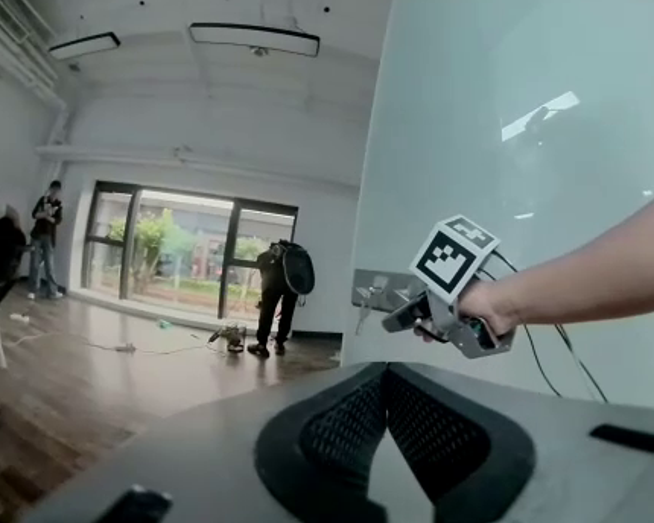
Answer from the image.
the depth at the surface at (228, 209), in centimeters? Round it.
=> 341
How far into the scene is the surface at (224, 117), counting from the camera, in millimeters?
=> 2916
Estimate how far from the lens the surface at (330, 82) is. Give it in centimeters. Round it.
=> 248
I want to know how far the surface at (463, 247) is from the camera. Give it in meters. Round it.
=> 0.23
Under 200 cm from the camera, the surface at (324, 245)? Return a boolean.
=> false
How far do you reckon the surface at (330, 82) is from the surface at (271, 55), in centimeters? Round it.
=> 81
